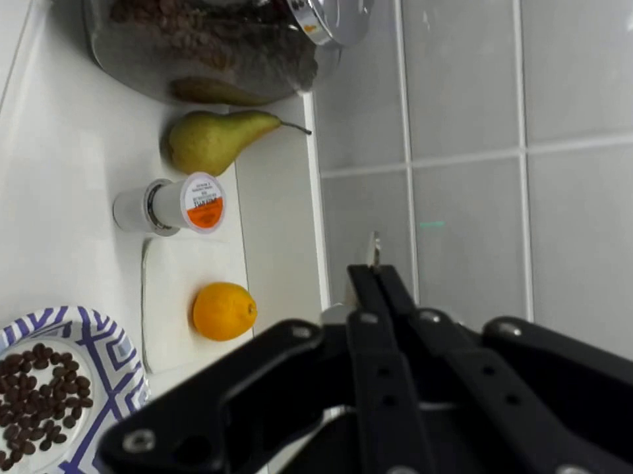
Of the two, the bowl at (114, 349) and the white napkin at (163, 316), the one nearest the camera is the bowl.
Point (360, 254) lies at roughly 542 millimeters from the camera.
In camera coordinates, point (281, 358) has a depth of 108 millimeters.
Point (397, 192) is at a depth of 525 millimeters.
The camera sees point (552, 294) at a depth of 477 millimeters.
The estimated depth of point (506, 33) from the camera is 473 millimeters.
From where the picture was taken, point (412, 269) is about 526 millimeters away.
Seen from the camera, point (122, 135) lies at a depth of 429 millimeters.
